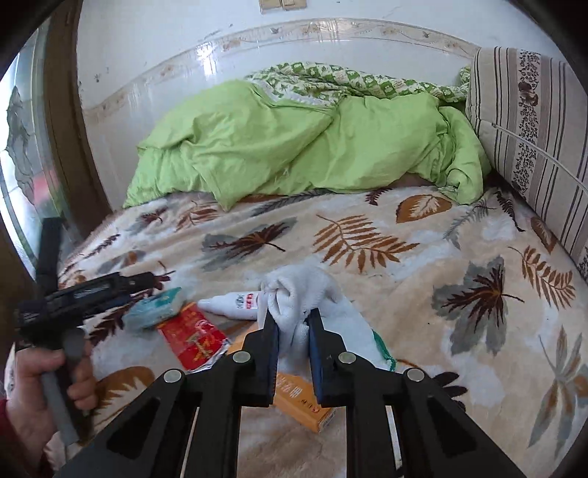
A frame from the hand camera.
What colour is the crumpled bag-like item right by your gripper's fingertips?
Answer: white
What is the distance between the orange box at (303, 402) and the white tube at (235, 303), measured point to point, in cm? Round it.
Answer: 12 cm
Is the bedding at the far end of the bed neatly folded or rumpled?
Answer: rumpled
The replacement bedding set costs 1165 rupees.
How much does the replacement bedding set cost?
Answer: 1165 rupees
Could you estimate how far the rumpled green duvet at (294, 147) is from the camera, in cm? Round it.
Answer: 46 cm
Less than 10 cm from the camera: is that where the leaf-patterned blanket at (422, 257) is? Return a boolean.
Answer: false
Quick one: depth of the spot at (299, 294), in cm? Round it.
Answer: 11 cm
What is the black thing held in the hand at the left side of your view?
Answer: It looks like a hand-held gripper device with a pistol-style handle.
